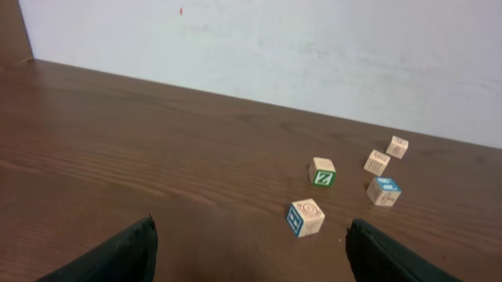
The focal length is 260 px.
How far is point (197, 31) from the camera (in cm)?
53.8
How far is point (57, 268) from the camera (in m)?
0.225
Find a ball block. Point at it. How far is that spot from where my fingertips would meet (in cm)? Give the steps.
Where the fingertips would meet: at (249, 231), depth ≈ 9.5 cm
Ball block: at (377, 161), depth ≈ 42.4 cm
Forward = object depth − fingertip depth = 42.4 − 9.5 = 32.9 cm
Right of the fingertips ≈ 21.0 cm
Down from the fingertips ≈ 0.0 cm
Total distance = √(forward² + right² + down²) = √(32.9² + 21.0² + 0.0²) = 39.0 cm
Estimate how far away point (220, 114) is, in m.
0.523
